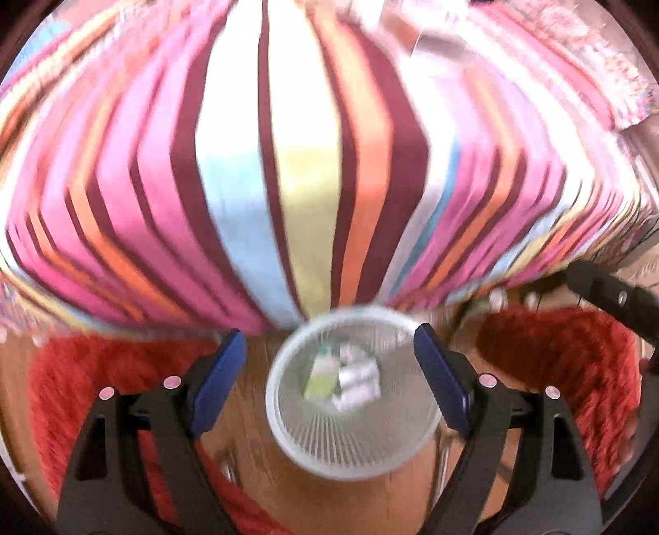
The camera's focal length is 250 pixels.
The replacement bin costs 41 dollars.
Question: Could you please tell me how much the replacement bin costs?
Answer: 41 dollars

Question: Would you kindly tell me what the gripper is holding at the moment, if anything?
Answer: Nothing; it's open and empty.

Question: What depth does the camera see the point at (319, 377) at (inches)? Answer in a sentence.
Answer: The depth is 17.6 inches.

Question: Is it the case that the surface at (417, 189) lies farther from the camera than the surface at (376, 413)?
Answer: nope

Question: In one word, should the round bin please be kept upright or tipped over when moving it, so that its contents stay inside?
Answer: Upright

Question: Between the surface at (404, 470) and the surface at (387, 187), which is nearer the lens? Answer in a sentence.
Answer: The surface at (387, 187) is closest.

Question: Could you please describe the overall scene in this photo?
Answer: A bed or similar soft surface covered with a colorful striped fabric fills the upper part of the view, above a wooden floor. A round, pale bin with a few light-colored items inside stands on the floor, with fluffy red material on both sides. Two dark gripper fingers with blue tips reach in from the lower edges.

